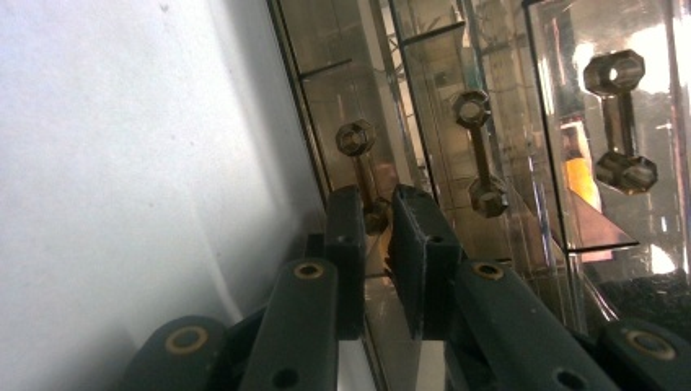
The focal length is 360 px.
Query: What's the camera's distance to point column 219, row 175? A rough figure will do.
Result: 0.08 meters
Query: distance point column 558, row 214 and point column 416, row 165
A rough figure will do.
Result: 0.04 meters
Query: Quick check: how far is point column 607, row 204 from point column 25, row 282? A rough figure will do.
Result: 0.12 meters
